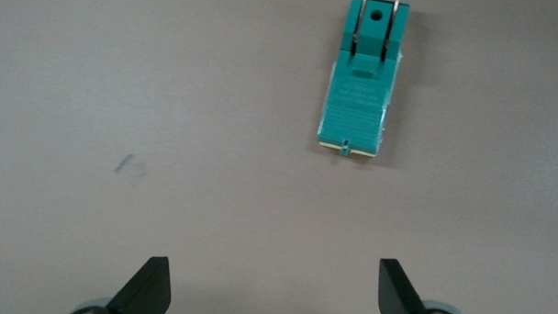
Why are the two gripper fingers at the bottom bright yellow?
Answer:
They aren't yellow; both gripper fingers are black.
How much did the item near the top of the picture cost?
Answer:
Can't tell from the photo
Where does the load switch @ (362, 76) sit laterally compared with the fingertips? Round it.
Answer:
Close to 0.06 m to the right.
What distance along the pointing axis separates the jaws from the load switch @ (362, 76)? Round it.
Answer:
The load switch @ (362, 76) is 0.10 m ahead.
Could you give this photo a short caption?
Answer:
Teal device on a plain surface
